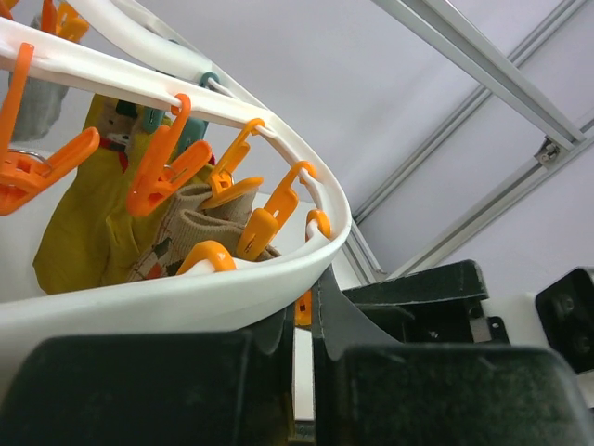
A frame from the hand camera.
| camera range to the spot at pixel <322, 329> | 80 millimeters |
| the spot at pixel <273, 159>/the spot at pixel <62, 320> farther from lens | the spot at pixel <273, 159> |
| distant one of the spot at pixel <366, 276>, the spot at pixel <554, 229> | the spot at pixel <366, 276> |
| the spot at pixel <510, 237> range from camera | 789 millimeters |
| sensor-to-spot at pixel <472, 273> distance | 191 millimeters |
